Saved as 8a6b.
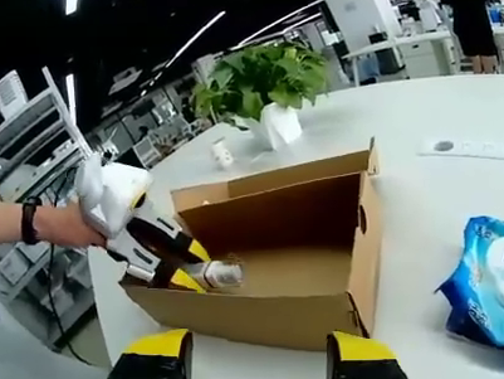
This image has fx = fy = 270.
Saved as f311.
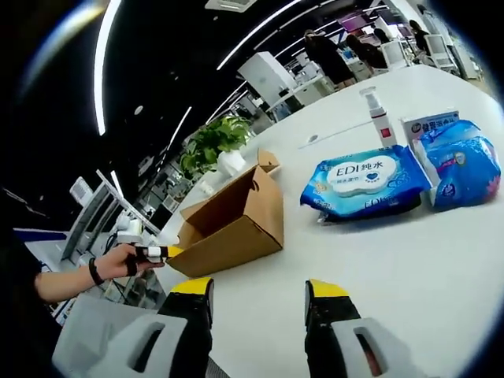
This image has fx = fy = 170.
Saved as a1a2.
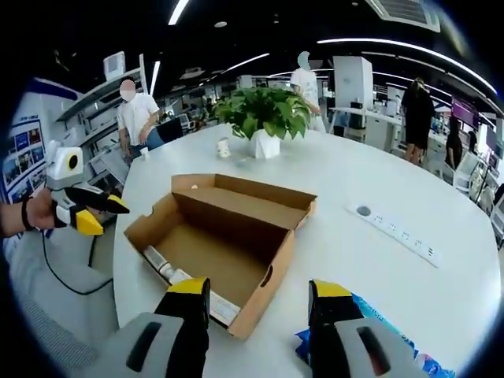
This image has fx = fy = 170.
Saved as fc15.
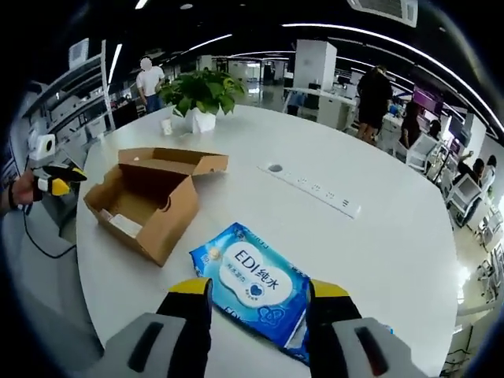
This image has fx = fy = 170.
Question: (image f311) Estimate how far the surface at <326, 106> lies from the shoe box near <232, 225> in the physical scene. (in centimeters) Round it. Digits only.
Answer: 74

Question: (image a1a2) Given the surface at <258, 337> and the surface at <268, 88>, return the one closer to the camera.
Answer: surface at <258, 337>

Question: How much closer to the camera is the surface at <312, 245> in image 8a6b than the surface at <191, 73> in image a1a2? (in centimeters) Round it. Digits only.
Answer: 378

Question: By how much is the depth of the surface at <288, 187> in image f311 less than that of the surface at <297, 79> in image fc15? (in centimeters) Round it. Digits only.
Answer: 394

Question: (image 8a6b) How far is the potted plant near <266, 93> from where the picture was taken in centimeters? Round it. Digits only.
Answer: 64

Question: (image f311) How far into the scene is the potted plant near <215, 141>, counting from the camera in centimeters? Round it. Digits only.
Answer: 70

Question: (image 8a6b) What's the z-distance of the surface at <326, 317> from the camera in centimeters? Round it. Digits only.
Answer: 16

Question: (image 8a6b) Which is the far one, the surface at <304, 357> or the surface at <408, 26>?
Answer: surface at <408, 26>

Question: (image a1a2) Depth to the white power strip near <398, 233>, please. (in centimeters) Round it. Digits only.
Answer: 28

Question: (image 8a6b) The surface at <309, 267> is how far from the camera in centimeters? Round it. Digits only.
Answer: 30

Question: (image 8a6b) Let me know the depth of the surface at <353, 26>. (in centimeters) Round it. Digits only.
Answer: 455

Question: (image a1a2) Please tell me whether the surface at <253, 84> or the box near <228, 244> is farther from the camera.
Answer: surface at <253, 84>

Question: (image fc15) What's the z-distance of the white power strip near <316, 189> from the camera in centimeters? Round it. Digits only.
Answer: 40

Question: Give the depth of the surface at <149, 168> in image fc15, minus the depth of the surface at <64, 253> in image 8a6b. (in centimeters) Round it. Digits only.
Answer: -184

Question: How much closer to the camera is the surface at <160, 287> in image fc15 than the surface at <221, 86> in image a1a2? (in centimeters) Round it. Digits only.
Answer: 467

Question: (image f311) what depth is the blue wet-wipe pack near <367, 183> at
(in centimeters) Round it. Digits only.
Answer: 17

